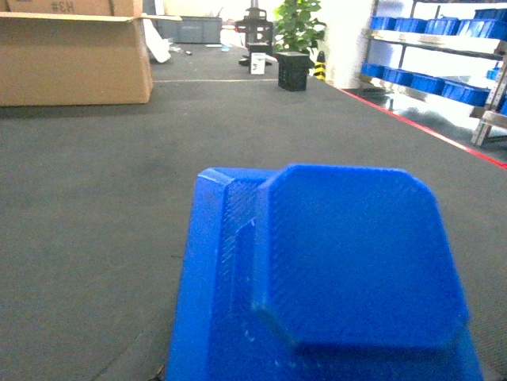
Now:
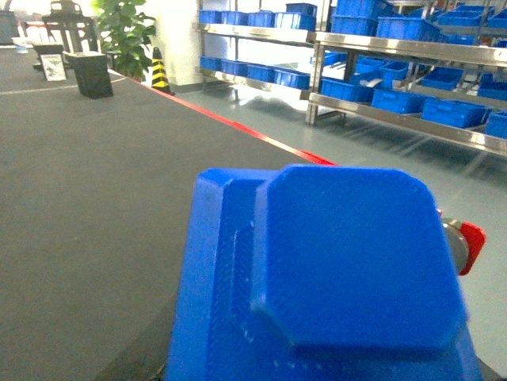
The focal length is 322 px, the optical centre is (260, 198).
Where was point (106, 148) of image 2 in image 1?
[311, 132]
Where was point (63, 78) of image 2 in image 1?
[262, 72]
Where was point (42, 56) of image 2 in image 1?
[252, 54]
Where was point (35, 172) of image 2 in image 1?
[264, 141]
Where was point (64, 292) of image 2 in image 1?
hidden
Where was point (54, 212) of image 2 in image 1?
hidden
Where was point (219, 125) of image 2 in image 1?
[408, 127]
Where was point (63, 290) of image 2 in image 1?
hidden
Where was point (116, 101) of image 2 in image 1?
[309, 95]
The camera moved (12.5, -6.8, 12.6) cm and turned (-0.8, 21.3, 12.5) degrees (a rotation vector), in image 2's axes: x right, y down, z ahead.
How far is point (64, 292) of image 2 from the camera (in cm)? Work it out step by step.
Same point in image 1: hidden, so can't triangulate
Estimated depth ≈ 35.5 cm
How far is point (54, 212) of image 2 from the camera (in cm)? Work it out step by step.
Same point in image 1: hidden, so can't triangulate
Estimated depth ≈ 49.3 cm
